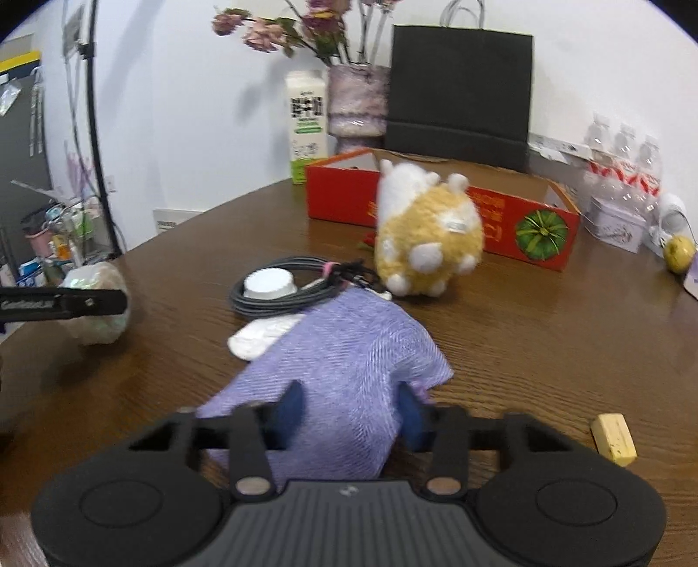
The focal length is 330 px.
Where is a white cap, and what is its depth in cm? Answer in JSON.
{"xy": [272, 282], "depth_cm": 24.1}
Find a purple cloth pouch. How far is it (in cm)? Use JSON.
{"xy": [357, 345], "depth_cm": 15.4}
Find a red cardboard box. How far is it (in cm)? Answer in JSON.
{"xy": [512, 201], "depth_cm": 28.9}
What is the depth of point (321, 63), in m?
0.574
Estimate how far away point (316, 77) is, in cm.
49.4
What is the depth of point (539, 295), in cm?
26.4
